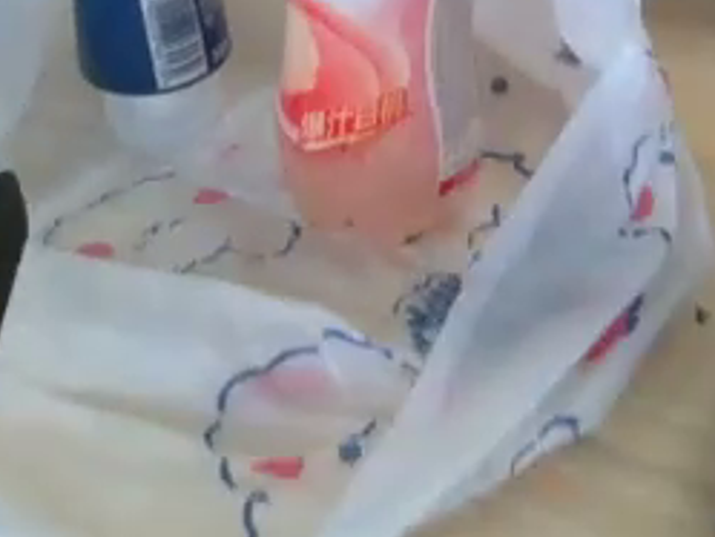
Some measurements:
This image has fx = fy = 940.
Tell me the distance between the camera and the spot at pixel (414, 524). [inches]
8.5 inches
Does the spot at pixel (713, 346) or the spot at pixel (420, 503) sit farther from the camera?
The spot at pixel (713, 346)
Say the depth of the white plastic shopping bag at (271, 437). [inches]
9.7 inches
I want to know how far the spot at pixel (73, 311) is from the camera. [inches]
11.0 inches
